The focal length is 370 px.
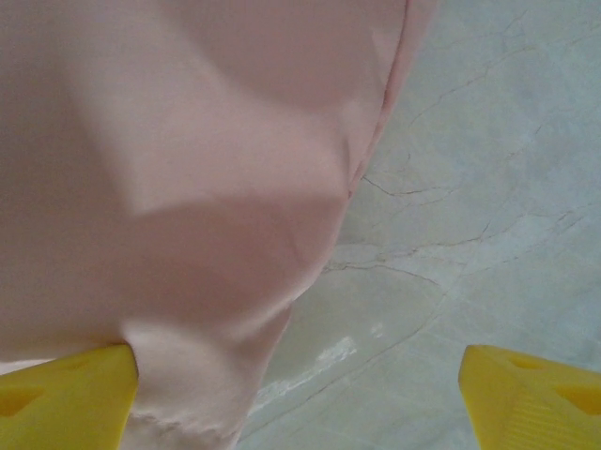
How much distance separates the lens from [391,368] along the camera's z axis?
0.151 metres

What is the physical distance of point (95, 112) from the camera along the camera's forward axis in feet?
0.374

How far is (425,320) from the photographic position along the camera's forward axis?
15.6 cm

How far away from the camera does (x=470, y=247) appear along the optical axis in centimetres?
16.4

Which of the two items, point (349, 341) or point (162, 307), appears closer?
point (162, 307)

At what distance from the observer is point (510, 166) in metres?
0.172

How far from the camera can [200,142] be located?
0.407 ft

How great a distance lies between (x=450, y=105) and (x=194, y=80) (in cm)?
11.1

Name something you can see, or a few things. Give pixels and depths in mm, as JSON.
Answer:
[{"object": "pink shorts", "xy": [188, 187], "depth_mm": 122}]

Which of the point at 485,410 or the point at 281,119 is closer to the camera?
the point at 485,410

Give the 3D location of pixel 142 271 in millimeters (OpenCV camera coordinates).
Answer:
(-47, 14, 114)

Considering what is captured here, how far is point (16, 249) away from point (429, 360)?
0.508ft

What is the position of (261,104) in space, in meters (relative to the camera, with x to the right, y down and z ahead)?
(-0.012, -0.043, 0.129)

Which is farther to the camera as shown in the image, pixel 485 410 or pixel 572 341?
pixel 572 341

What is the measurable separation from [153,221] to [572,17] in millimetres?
225

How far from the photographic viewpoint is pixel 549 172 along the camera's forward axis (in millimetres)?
178

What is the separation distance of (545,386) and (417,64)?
0.137m

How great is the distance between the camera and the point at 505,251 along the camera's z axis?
0.169 metres
